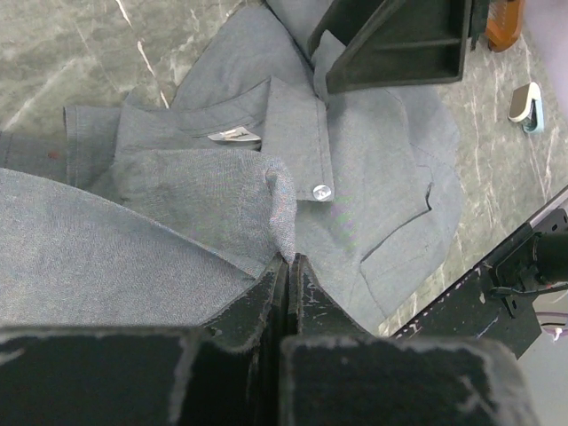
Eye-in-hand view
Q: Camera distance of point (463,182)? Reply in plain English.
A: Estimated at 17.5 inches.
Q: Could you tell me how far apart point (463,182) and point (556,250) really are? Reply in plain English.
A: Estimated: 5.5 inches.
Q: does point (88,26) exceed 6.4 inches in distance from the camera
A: Yep.
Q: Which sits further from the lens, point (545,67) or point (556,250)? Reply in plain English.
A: The farther one is point (545,67).
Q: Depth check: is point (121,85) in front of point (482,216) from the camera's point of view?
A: Yep.
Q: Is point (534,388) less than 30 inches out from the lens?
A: Yep.
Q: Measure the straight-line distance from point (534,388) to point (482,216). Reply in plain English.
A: They're about 8.7 inches apart.
